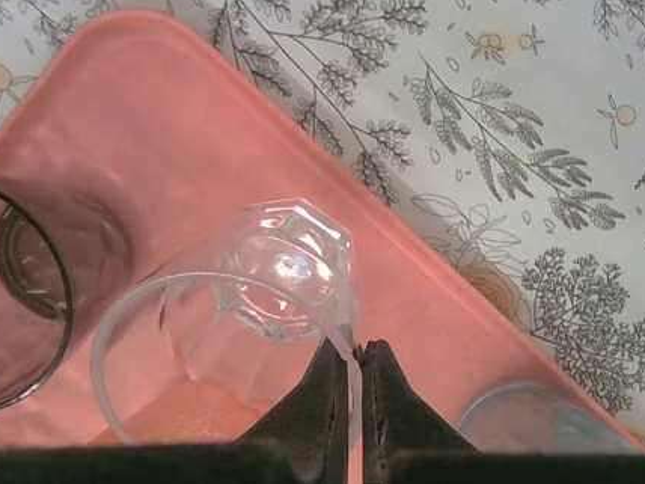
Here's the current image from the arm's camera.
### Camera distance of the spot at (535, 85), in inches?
The range from the camera to the spot at (535, 85) is 9.5 in.

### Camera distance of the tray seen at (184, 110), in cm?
In camera coordinates, the tray seen at (184, 110) has a depth of 24.5 cm.

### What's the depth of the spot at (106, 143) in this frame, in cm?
From where the picture was taken, the spot at (106, 143) is about 24.9 cm away.

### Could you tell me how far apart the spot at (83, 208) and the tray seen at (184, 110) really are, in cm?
In the real scene, the spot at (83, 208) and the tray seen at (184, 110) are separated by 5.6 cm, point to point.

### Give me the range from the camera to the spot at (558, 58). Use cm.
The spot at (558, 58) appears at a camera distance of 23.8 cm.

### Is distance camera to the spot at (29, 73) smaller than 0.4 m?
yes

